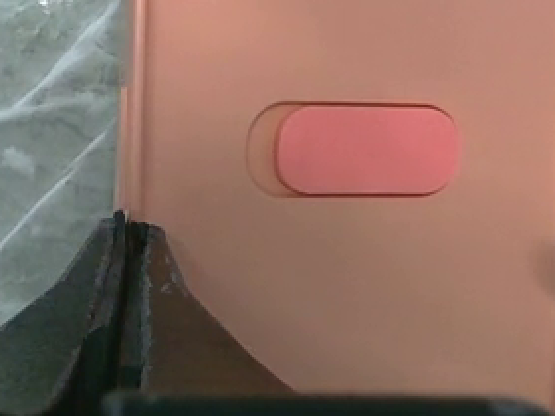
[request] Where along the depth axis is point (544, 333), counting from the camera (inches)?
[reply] Approx. 7.4 inches.
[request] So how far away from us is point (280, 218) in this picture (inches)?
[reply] Approx. 6.4 inches.
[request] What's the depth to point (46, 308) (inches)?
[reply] Approx. 3.8 inches.
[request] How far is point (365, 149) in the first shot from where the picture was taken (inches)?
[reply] Approx. 6.4 inches.
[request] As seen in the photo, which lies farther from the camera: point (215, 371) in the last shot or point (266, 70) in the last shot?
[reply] Point (266, 70) in the last shot.
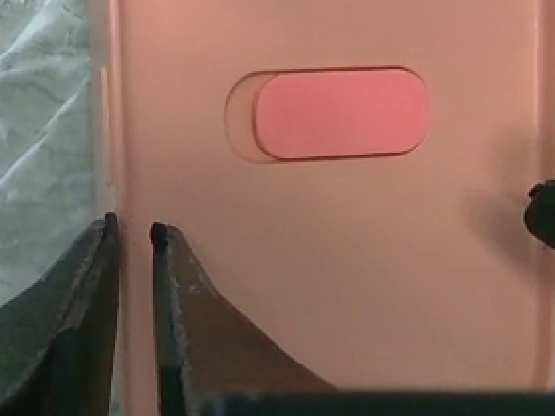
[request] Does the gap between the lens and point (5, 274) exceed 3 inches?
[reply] Yep.
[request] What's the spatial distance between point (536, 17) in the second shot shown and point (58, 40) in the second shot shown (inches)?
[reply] Approx. 4.5 inches.
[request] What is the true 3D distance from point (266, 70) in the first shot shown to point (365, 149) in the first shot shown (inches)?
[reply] Approx. 1.0 inches.
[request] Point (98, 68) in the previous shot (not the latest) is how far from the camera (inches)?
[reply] Approx. 7.6 inches.
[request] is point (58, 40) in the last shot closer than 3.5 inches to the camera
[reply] Nope.
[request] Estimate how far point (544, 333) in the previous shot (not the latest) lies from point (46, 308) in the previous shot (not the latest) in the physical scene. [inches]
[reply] Approx. 5.0 inches.
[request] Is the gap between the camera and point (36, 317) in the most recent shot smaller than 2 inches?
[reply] Nope.
